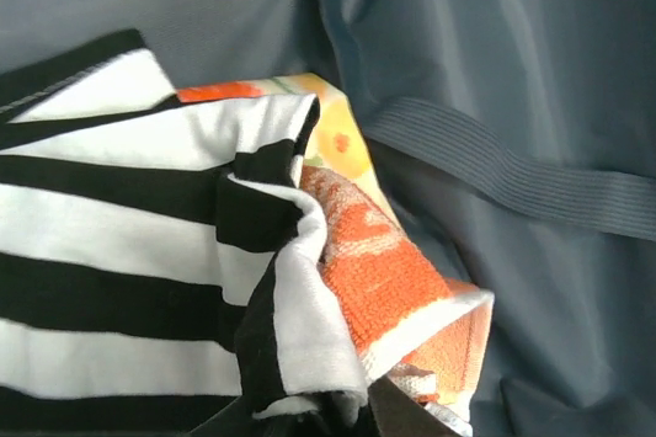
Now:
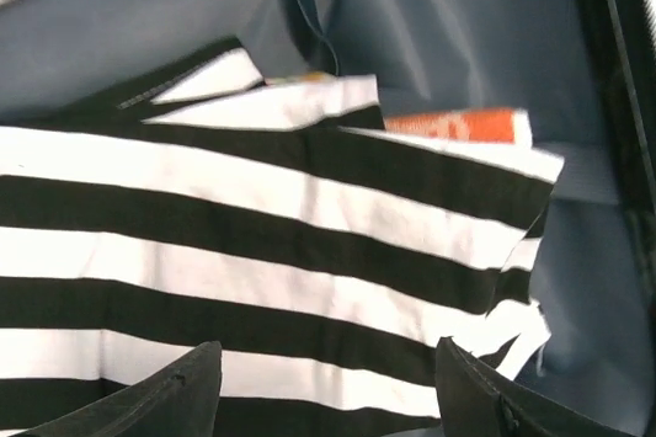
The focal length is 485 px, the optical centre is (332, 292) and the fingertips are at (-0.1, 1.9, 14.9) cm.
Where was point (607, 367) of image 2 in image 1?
[638, 405]
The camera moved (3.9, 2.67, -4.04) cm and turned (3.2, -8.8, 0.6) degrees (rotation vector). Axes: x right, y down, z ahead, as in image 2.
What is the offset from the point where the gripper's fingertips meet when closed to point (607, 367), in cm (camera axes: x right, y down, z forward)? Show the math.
Same point in image 1: (638, 405)
Lens distortion: small
Without the rotation = (638, 405) rotated by (-3.2, 8.8, -0.6) degrees = (762, 446)
Parallax in x = 762 - 607 = 155 px
Pixels from centre = 762 - 332 = 430 px
Depth = (focal length × move right - pixels from centre × move ahead) / parallax = (485 × 3.9 - 430 × (-4.04)) / 155 = (1891.5 - (-1737.2)) / 155 = 3628.7 / 155 = 23.4 cm
Right of the camera ≈ 13.4 cm
Down from the camera ≈ 3.7 cm
From the fingertips = (right, down, depth) - fingertips = (13.4, 3.7, 23.4) - (-0.1, 1.9, 14.9) = (13.5, 1.8, 8.5) cm
Between the fingers? no
